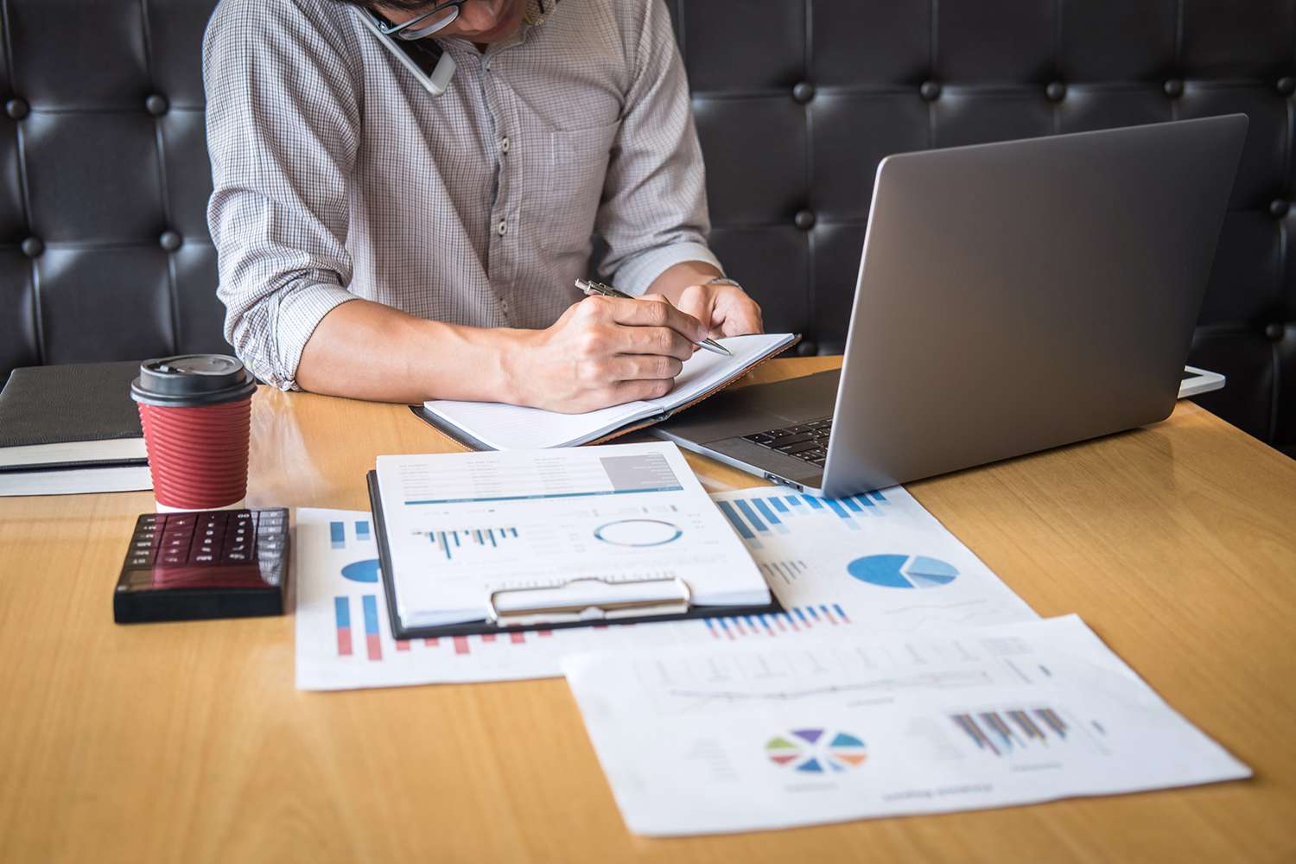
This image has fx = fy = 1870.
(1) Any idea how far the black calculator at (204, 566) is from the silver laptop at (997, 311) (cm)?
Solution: Straight line: 50.6 centimetres.
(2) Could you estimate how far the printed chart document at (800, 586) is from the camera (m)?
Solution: 1.066 metres.
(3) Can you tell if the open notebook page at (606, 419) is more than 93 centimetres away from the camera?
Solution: yep
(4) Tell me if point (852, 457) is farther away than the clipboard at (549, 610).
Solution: yep
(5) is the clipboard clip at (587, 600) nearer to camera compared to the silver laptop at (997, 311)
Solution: yep
